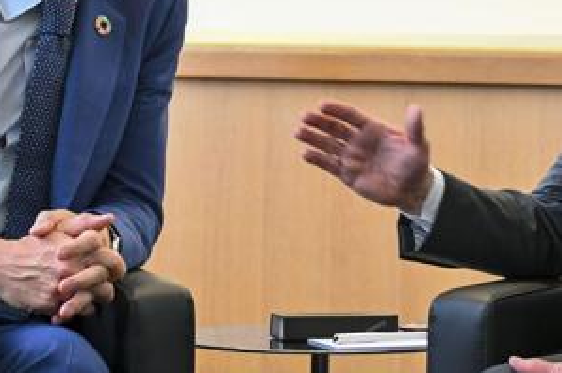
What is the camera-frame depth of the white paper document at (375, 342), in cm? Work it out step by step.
Opposite edges: (309, 343), (428, 340)
Physical span across the view ≈ 20.3 cm
Apparent span = √((428 - 309)² + (343 - 340)²) = 119 px
Focal length ≈ 1900 px
Depth = focal length · physical span / apparent span = 1900 · 20.3 / 119 = 324.1 cm
